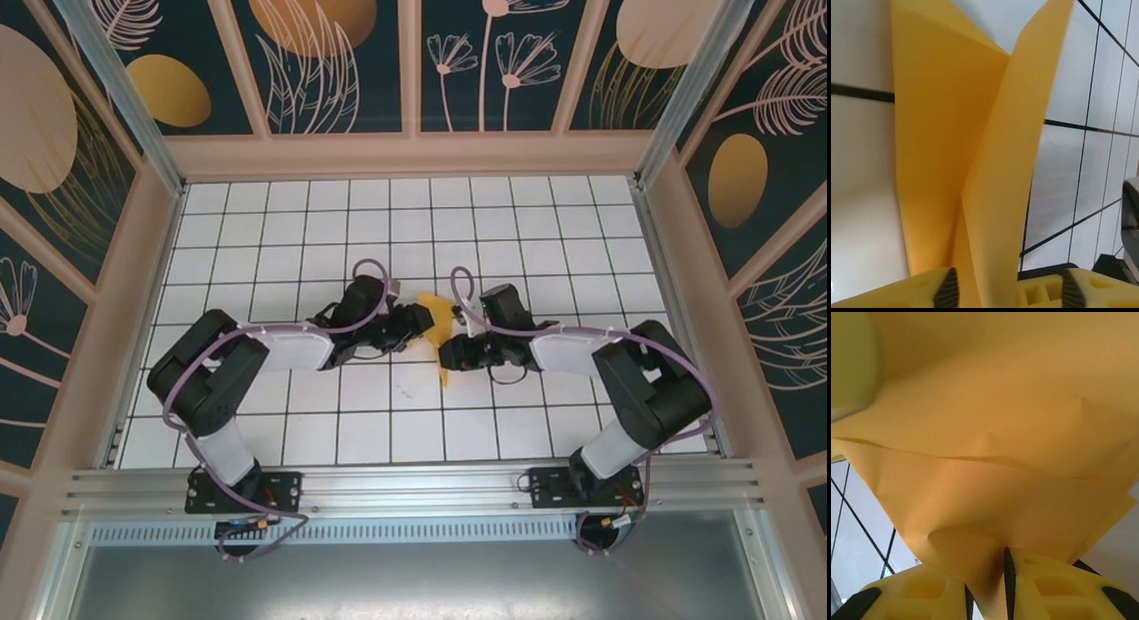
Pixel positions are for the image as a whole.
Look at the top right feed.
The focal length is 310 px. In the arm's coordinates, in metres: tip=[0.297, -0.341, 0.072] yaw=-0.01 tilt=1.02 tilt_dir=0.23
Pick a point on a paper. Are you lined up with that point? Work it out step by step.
Paper: at (946, 139)
Going straight down, the gripper lands at: (884, 233)
Offset right in the picture ≈ 0.033 m
Offset up in the picture ≈ 0.035 m
Picture right, in the arm's axes = (cos(yaw), sin(yaw)) = (cos(-0.01), sin(-0.01)) = (1.000, -0.010)
Picture up, in the arm's axes = (-sin(yaw), cos(yaw)) = (0.010, 1.000)
Move = offset right × picture right + offset up × picture up = 0.033 × (1.000, -0.010) + 0.035 × (0.010, 1.000) = (0.033, 0.035) m
Target = tip + move = (0.297, -0.341) + (0.033, 0.035) = (0.330, -0.306) m
Length of the move = √(0.033² + 0.035²) = 0.048 m
Lined up (within 0.02 m)? 0.048 ≥ 0.02, so no
